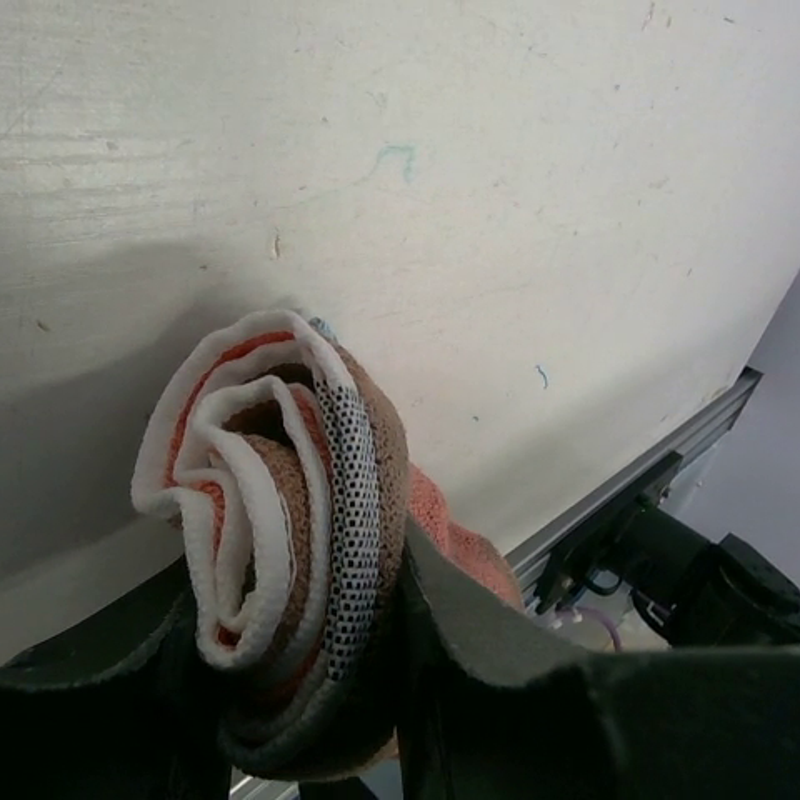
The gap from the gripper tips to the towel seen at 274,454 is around 4.8 cm.
